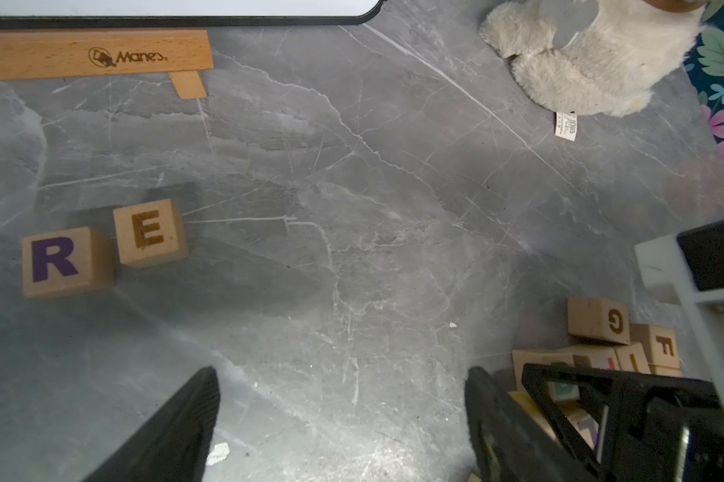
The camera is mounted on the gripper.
To reach the wooden stand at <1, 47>, the hand has to go left.
The distance from the fingertips to the light-wood letter block at <65, 259> is 16.0 cm.
The fingertips would draw level with the wooden stand after a forward move of 10.3 cm.
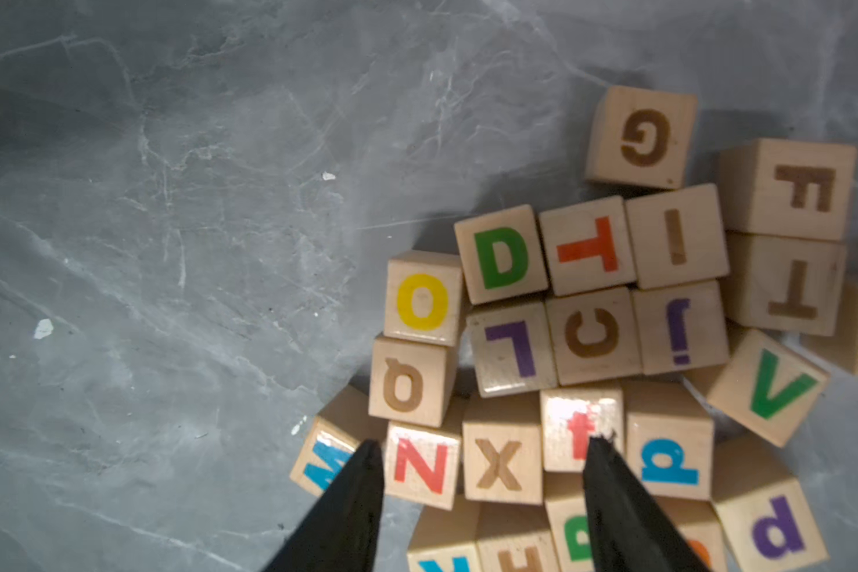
To reach the light-wood letter block at <770, 529>, the hand has to go right.
The fingertips would draw level with the light-wood letter block at <770, 529> after a forward move of 1.8 cm.
